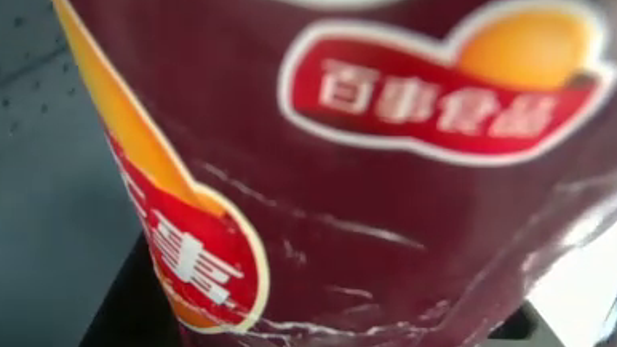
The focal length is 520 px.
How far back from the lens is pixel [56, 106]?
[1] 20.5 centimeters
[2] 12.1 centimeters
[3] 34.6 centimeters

3

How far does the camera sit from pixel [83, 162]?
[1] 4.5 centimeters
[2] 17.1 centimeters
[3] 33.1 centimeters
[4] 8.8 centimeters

3

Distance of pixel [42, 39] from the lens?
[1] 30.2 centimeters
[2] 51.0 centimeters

1

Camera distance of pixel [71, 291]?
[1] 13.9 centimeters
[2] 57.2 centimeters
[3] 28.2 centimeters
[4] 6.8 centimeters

3

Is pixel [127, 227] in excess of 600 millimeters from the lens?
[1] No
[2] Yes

1

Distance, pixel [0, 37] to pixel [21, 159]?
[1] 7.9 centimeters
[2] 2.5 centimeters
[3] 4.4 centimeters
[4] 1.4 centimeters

1

